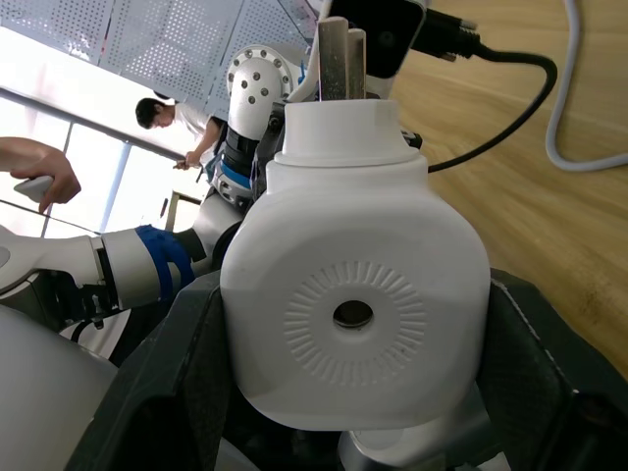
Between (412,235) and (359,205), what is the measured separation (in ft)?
0.04

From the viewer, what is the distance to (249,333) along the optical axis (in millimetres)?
81

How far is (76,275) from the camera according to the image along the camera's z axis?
28.6cm

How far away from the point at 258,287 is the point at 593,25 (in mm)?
416

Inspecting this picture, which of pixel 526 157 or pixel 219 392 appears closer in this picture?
pixel 219 392

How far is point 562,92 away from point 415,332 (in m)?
0.36

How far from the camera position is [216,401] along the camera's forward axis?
0.244ft

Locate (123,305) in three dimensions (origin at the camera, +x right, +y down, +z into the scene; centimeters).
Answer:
(-15.1, 5.4, 30.4)

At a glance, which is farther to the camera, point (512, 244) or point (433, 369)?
point (512, 244)

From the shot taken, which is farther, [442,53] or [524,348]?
[442,53]

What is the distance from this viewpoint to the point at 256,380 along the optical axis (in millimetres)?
85

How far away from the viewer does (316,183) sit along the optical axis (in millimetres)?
77

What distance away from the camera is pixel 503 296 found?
0.251 ft

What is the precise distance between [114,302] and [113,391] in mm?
276

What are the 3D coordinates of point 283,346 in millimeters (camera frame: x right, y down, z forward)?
(-6, 23, 82)

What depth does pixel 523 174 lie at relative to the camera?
35.1 cm

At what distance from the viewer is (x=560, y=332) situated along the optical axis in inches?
2.54
